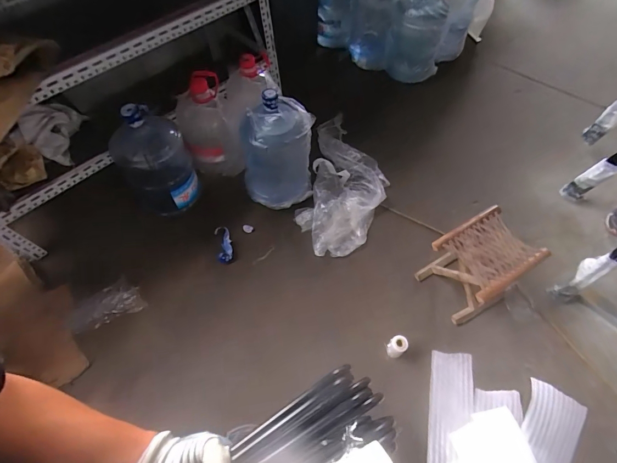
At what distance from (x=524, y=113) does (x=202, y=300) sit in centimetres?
175.9

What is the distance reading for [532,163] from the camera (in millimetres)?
1717

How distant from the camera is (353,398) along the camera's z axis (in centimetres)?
39.2

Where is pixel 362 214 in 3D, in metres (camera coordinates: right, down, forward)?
(0.221, -0.071, 1.475)

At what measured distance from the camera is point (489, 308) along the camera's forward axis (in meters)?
1.30

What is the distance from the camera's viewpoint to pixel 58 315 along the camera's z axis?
1349 mm

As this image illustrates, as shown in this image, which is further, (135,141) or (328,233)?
(328,233)

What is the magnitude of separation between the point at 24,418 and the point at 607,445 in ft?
4.84

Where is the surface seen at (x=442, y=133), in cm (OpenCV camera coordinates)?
(68.5, -50.5, 185.1)

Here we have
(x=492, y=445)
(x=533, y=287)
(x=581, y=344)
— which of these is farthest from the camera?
(x=533, y=287)

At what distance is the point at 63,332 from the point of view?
1.28 meters

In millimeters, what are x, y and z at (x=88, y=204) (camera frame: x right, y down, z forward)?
(-867, -105, 1421)

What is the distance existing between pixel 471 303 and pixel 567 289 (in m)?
0.32

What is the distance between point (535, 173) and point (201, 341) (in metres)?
1.65

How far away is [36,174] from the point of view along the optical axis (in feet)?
4.09

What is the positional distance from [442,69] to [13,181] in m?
2.05

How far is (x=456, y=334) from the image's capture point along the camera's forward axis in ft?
4.22

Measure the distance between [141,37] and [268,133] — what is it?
0.49 meters

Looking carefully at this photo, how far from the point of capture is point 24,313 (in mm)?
1348

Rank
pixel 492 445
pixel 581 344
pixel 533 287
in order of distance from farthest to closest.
pixel 533 287 > pixel 581 344 > pixel 492 445

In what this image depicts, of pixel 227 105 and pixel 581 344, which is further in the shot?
pixel 227 105

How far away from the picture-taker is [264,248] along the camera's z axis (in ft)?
4.85
